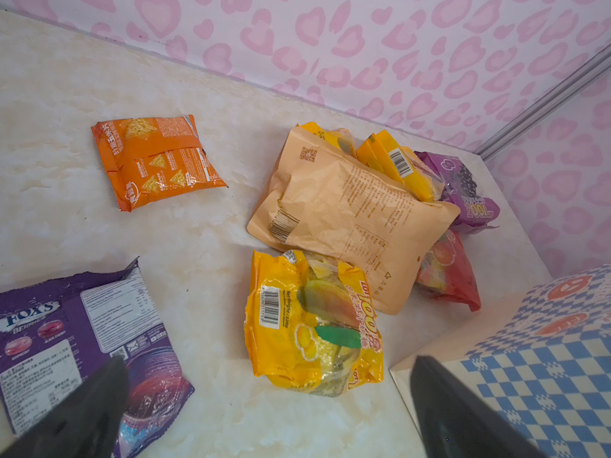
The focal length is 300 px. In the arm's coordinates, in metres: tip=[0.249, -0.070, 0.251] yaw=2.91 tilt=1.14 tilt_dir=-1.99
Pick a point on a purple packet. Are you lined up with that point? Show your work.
Purple packet: pixel (53, 328)
Going straight down, the gripper lands at: (166, 418)
Error right in the picture ≈ -0.107 m
Error up in the picture ≈ 0.060 m
Picture right, in the arm's axes = (cos(yaw), sin(yaw)) = (cos(2.91), sin(2.91)) = (-0.973, 0.230)
Picture up, in the arm's axes = (-sin(yaw), cos(yaw)) = (-0.230, -0.973)
Move = error right × picture right + error up × picture up = -0.107 × (-0.973, 0.230) + 0.060 × (-0.230, -0.973) = (0.090, -0.083) m
Goal = tip + move = (0.249, -0.070) + (0.090, -0.083) = (0.339, -0.153) m
Distance to move = √(0.090² + (-0.083)²) = 0.122 m
Lined up (within 0.02 m)? 0.122 ≥ 0.02, so no
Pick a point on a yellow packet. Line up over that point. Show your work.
Yellow packet: pixel (340, 137)
Going straight down, the gripper lands at: (166, 418)
Error right in the picture ≈ 0.189 m
Error up in the picture ≈ 0.339 m
Picture right, in the arm's axes = (cos(yaw), sin(yaw)) = (cos(2.91), sin(2.91)) = (-0.973, 0.230)
Picture up, in the arm's axes = (-sin(yaw), cos(yaw)) = (-0.230, -0.973)
Move = error right × picture right + error up × picture up = 0.189 × (-0.973, 0.230) + 0.339 × (-0.230, -0.973) = (-0.262, -0.286) m
Goal = tip + move = (0.249, -0.070) + (-0.262, -0.286) = (-0.013, -0.356) m
Distance to move = √((-0.262)² + (-0.286)²) = 0.388 m
Lined up to begin with (within 0.02 m)? 0.388 ≥ 0.02, so no
